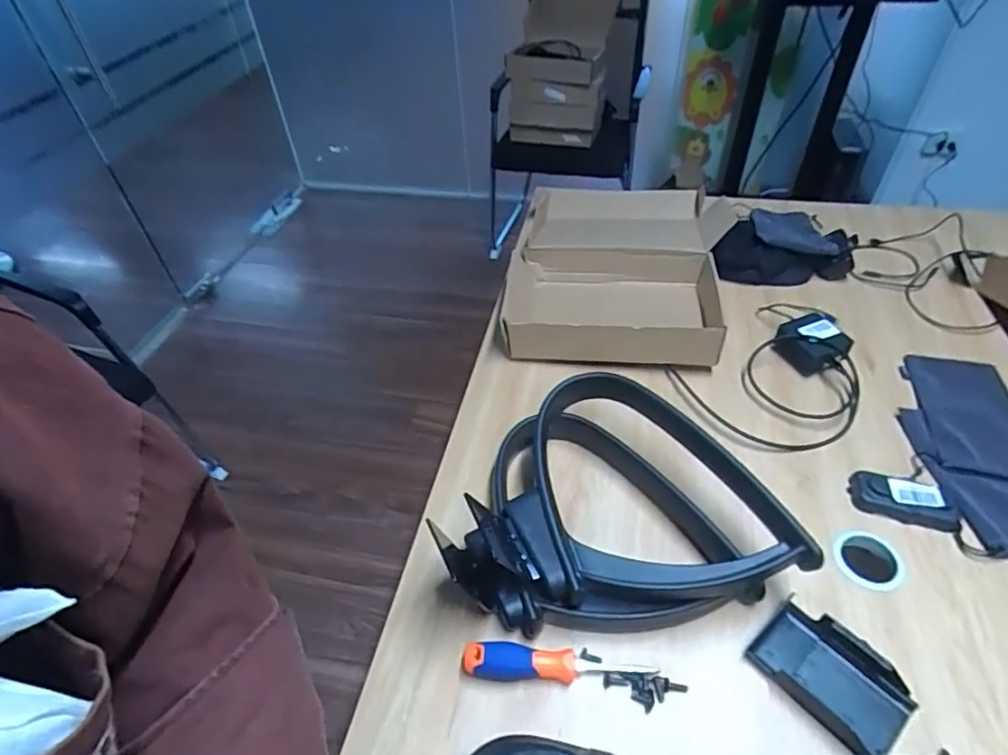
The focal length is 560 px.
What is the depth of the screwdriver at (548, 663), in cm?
53.9
